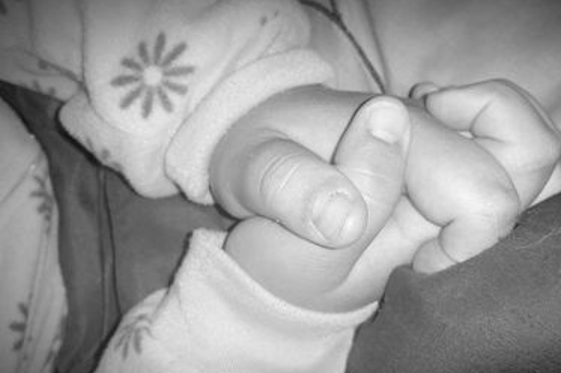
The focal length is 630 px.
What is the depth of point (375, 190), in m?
0.153
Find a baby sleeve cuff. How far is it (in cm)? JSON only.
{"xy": [251, 324], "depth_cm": 19.1}
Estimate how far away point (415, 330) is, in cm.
17.0
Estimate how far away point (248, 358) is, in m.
0.193
